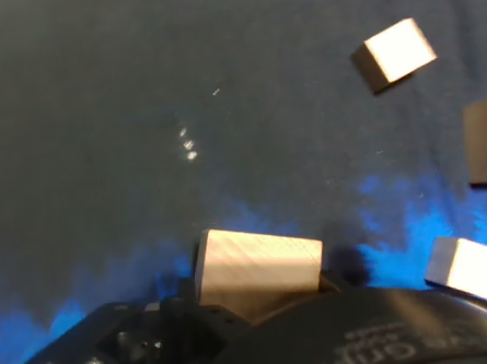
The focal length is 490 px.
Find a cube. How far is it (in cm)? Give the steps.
Position in the image: (396, 51)
Edges: (380, 33), (405, 75)
Size in pixels = √((405 − 380)² + (75 − 33)²) = 49 px
Real size ≈ 3.0 cm
Distance from the camera = focal length × real size ÷ size in pixels = 490 × 3.0 ÷ 49 = 30.0 cm
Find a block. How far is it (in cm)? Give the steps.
Position in the image: (468, 266)
Edges: (460, 290), (475, 243)
Size in pixels = √((475 − 460)² + (290 − 243)²) = 49 px
Real size ≈ 2.9 cm
Distance from the camera = focal length × real size ÷ size in pixels = 490 × 2.9 ÷ 49 = 29.0 cm
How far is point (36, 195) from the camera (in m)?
0.33
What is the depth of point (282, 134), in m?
0.33
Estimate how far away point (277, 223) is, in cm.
32.3
